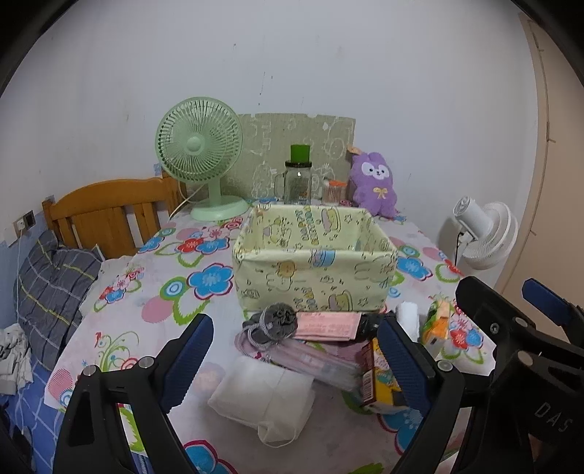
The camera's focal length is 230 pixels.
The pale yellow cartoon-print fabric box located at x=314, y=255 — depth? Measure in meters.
0.245 meters or so.
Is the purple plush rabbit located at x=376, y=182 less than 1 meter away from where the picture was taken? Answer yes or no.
Yes
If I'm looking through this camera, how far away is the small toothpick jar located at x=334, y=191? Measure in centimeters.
About 64.5 centimeters.
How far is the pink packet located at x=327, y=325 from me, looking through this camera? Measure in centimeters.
25.0 centimeters or so.
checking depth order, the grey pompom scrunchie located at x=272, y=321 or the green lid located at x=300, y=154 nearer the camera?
It looks like the grey pompom scrunchie is nearer.
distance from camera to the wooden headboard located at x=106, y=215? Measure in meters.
Looks like 0.683 meters.
